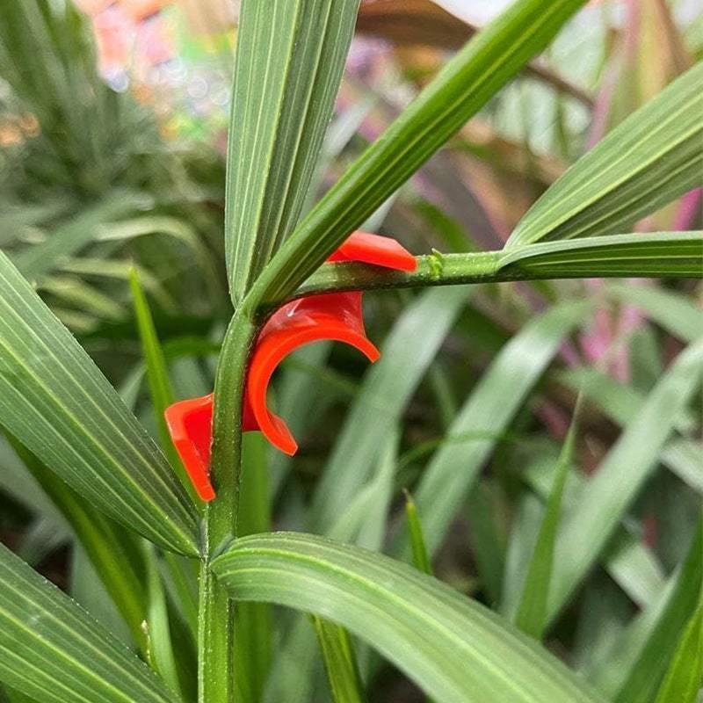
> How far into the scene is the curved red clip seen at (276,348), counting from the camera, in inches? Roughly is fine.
5 inches
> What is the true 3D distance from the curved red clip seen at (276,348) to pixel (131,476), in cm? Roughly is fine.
2 centimeters
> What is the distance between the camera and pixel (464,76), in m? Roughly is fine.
0.11 meters
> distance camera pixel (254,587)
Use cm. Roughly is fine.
13 centimeters
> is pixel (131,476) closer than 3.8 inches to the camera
nope
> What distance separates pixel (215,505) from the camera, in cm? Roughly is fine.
14 centimeters
